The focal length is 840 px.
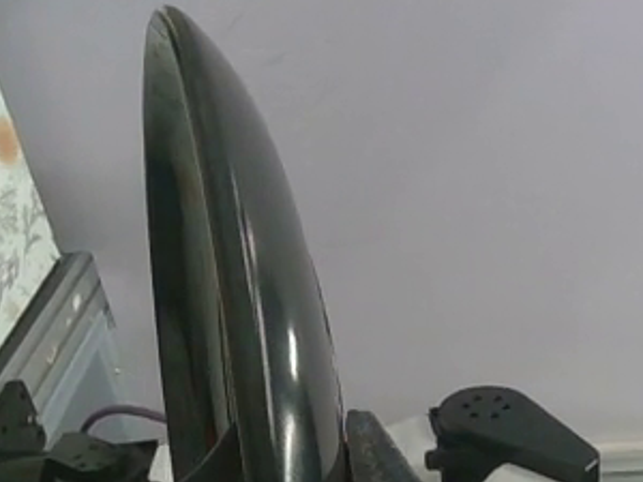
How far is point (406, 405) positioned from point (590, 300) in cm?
22.1

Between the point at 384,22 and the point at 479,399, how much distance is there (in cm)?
31.8

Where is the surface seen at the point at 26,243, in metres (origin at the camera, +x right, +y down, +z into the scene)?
(-0.253, 0.003, 0.724)

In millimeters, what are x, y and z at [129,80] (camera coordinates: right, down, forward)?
(-165, -137, 740)

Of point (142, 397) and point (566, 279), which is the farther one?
point (142, 397)

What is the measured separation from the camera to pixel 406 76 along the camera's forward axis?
71.6 cm

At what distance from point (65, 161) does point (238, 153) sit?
2.290 ft

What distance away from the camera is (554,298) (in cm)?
80.7

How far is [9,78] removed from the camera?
73.2 cm

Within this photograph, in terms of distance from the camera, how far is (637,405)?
0.860 m

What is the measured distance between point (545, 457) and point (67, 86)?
510mm

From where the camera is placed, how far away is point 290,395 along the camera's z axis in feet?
0.349

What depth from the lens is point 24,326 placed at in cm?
70.4

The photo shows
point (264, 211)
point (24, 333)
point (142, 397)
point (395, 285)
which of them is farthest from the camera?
point (142, 397)

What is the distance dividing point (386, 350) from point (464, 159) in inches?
8.69

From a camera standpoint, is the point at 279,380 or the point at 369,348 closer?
the point at 279,380

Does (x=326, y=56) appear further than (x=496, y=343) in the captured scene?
No

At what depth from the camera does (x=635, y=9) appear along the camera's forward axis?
67.0 centimetres

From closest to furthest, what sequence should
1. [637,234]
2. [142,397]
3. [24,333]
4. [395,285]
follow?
[24,333] → [637,234] → [395,285] → [142,397]

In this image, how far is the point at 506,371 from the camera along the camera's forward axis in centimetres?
85.2

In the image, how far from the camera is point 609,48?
68.6 cm

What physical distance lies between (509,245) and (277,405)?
0.702 m

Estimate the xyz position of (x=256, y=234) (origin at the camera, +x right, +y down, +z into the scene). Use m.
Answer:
(-0.009, -0.001, 0.116)
